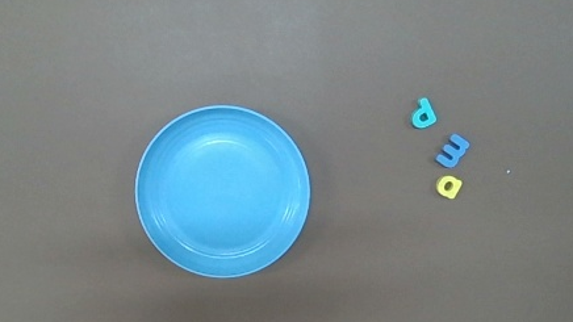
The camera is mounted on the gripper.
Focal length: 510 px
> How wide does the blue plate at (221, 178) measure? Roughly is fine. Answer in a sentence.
The blue plate at (221, 178) measures 20 cm across.
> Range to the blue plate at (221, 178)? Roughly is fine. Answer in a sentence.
The camera is separated from the blue plate at (221, 178) by 60 cm.
